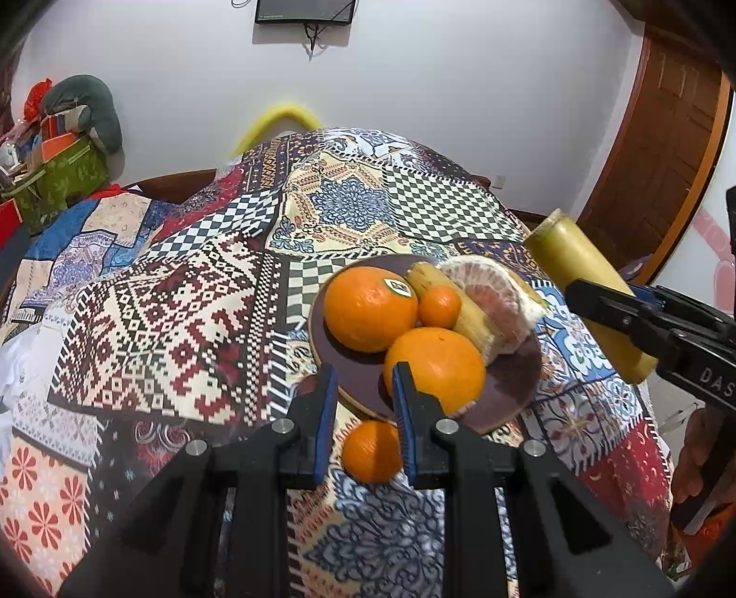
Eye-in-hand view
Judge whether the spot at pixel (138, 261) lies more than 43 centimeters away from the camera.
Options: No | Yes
No
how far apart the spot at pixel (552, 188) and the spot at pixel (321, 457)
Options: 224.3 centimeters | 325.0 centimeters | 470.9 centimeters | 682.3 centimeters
224.3 centimeters
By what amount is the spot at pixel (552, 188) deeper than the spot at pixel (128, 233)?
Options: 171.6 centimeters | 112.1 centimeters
112.1 centimeters
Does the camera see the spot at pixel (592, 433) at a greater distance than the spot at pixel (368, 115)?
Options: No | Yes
No
